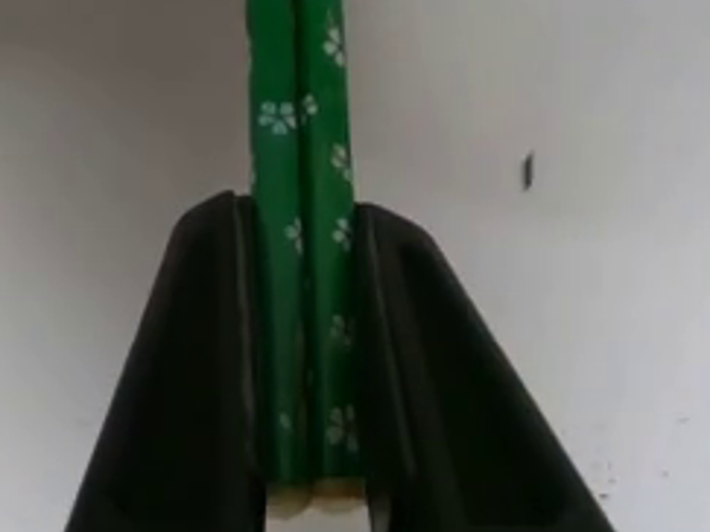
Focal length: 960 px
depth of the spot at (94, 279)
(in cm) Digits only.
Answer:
21.6
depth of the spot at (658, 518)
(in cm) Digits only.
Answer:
24.9
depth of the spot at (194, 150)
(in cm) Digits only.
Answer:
21.6
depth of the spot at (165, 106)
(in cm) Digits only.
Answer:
21.3
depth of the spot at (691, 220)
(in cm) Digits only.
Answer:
24.0
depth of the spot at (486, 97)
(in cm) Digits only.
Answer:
22.7
